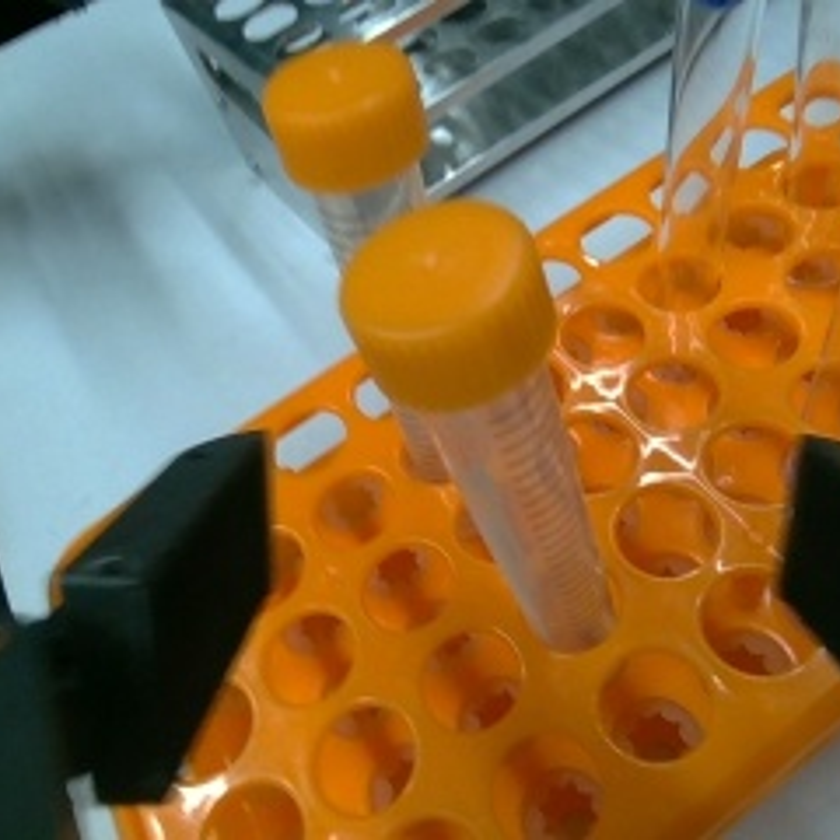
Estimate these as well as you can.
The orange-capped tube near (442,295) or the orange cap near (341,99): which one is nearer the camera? orange-capped tube
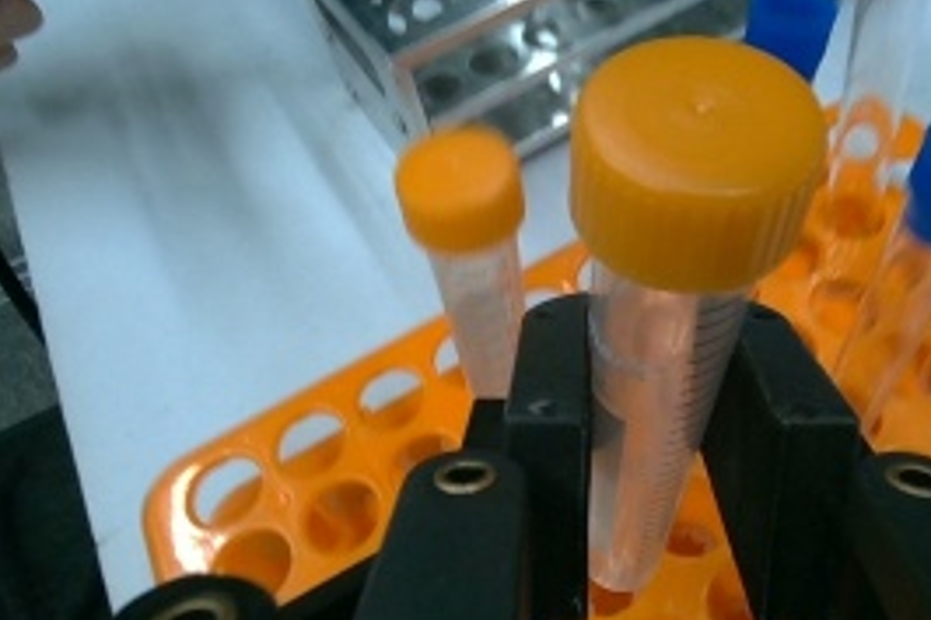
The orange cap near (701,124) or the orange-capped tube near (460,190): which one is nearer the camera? orange cap
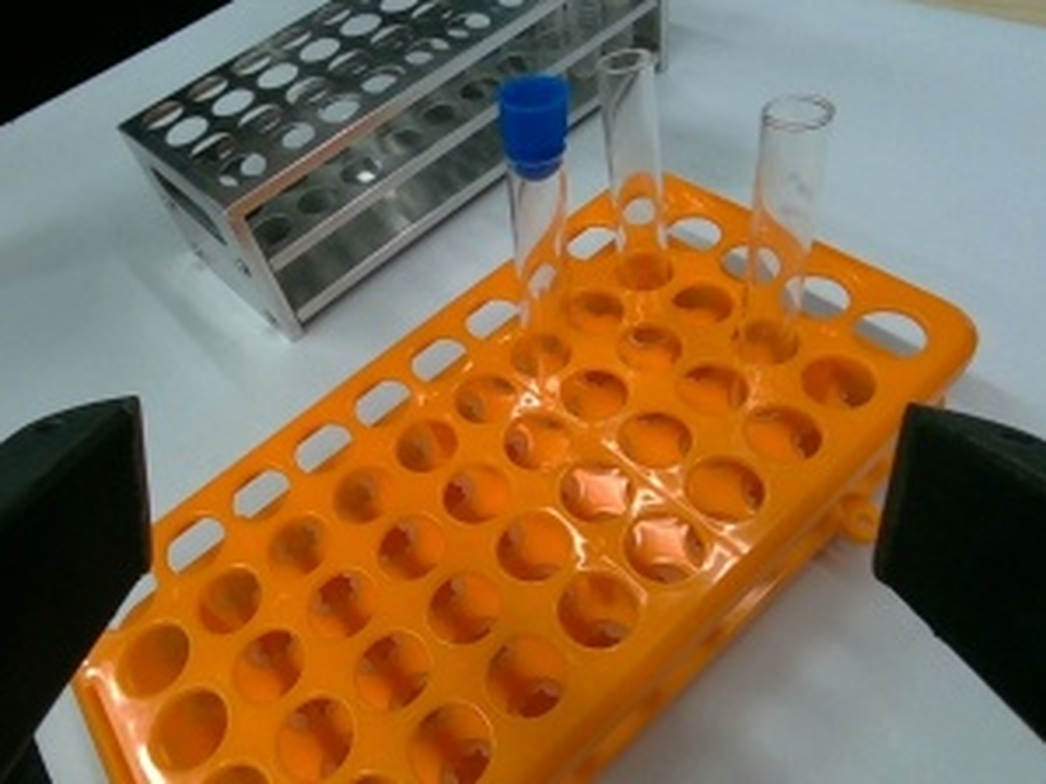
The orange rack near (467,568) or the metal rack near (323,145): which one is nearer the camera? orange rack
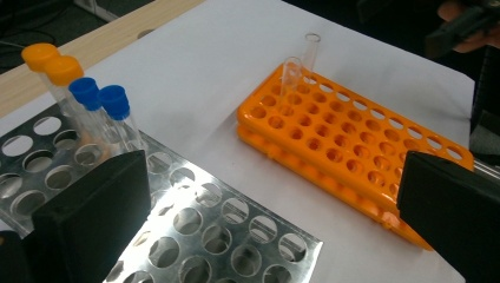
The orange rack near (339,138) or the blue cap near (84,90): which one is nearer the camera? blue cap
